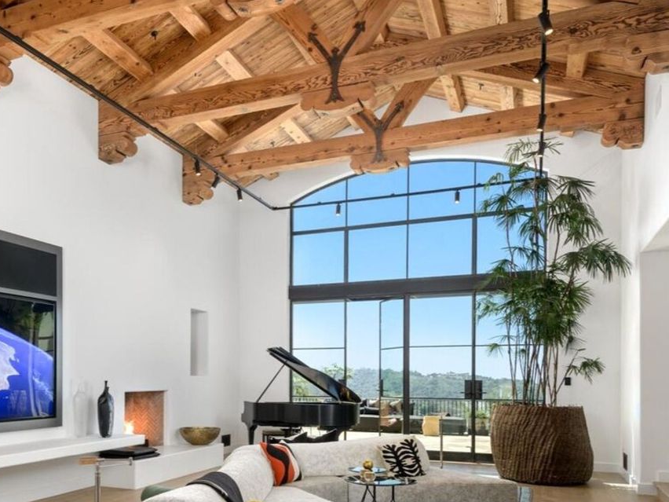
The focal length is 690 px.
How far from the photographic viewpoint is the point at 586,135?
9.73 metres

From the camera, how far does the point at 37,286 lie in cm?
679

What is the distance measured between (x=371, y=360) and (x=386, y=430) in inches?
43.4

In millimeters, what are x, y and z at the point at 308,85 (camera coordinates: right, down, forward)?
(-282, -1764, 7333)

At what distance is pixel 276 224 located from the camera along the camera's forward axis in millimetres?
11551

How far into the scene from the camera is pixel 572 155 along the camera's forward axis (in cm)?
976

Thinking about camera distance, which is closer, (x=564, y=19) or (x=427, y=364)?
(x=564, y=19)

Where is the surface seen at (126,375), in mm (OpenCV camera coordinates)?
(-2518, 1498, 8206)

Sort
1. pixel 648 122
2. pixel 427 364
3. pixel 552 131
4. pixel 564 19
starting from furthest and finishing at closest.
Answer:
pixel 427 364, pixel 552 131, pixel 648 122, pixel 564 19

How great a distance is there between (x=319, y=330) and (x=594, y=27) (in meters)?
6.58

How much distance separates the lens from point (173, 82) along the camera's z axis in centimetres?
803

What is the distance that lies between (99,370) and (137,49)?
3.67m

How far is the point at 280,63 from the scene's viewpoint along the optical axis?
9259mm

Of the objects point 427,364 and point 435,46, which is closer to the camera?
point 435,46

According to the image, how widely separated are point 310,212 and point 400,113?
2895mm

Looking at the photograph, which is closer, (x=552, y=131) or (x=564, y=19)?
(x=564, y=19)

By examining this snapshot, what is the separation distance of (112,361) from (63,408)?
0.96 m

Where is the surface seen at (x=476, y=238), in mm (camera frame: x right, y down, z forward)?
(2109, -185, 10252)

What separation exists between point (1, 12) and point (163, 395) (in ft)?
16.9

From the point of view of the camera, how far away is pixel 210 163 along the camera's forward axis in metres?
9.79

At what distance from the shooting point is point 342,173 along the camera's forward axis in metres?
11.3

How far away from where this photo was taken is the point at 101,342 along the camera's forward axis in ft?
25.6

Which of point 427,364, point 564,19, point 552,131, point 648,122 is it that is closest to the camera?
point 564,19
